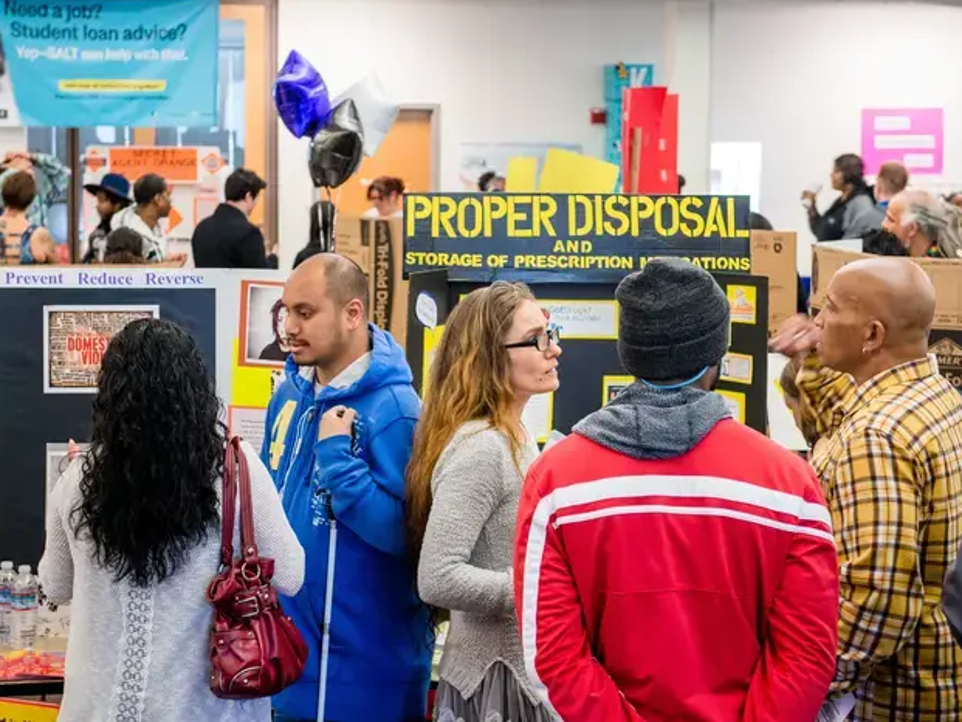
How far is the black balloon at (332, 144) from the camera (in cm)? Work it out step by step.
Endpoints: (337, 103), (337, 188)
Physical span ≈ 26.5 cm
Span in pixels = 188 - 103 = 85 px
Focal length ≈ 1460 px
Depth = focal length · physical span / span in pixels = 1460 · 26.5 / 85 = 455.2 cm
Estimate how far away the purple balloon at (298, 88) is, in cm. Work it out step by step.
Endpoints: (288, 52), (325, 125)
Physical span ≈ 26.3 cm
Span in pixels = √((325 - 288)² + (125 - 52)²) = 82 px
Depth = focal length · physical span / span in pixels = 1460 · 26.3 / 82 = 468.3 cm
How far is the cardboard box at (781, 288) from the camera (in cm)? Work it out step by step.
Endpoints: (770, 230), (772, 335)
Physical span ≈ 34.6 cm
Span in pixels = √((772 - 770)² + (335 - 230)²) = 105 px
Depth = focal length · physical span / span in pixels = 1460 · 34.6 / 105 = 481.1 cm
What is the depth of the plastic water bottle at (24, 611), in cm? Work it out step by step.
Endpoints: (24, 564), (24, 648)
Physical span ≈ 19.2 cm
Span in pixels = 648 - 564 = 84 px
Depth = focal length · physical span / span in pixels = 1460 · 19.2 / 84 = 333.7 cm
